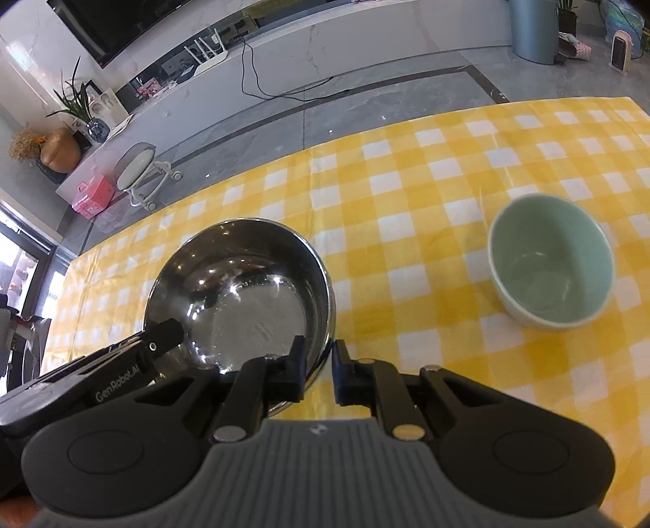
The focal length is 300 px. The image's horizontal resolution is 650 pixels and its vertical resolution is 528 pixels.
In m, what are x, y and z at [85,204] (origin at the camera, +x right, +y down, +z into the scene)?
(-1.433, -0.420, 1.405)

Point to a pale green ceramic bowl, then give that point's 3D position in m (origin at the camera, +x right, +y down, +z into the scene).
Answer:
(550, 259), at (0.170, -0.010, 0.177)

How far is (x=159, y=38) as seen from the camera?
3.441 feet

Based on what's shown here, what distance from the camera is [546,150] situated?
0.23 meters

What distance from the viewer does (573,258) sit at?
161 millimetres

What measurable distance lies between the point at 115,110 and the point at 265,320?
6.227 feet

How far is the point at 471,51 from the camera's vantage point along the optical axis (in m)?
0.99

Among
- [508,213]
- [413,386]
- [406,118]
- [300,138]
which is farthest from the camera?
[300,138]

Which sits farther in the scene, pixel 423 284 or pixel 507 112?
pixel 507 112

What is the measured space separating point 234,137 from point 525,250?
1.30m

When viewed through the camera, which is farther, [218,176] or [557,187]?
[218,176]

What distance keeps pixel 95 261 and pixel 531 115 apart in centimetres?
70.2

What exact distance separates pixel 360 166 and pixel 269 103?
3.999 ft

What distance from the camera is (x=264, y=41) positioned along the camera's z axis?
3.356 ft

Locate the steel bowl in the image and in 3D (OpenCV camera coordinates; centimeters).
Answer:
(243, 297), at (-4.6, 1.4, 18.0)

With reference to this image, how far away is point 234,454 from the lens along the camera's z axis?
49 mm

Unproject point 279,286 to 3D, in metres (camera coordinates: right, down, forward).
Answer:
(-0.024, 0.008, 0.174)

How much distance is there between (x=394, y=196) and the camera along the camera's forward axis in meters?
0.27

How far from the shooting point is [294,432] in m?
0.06
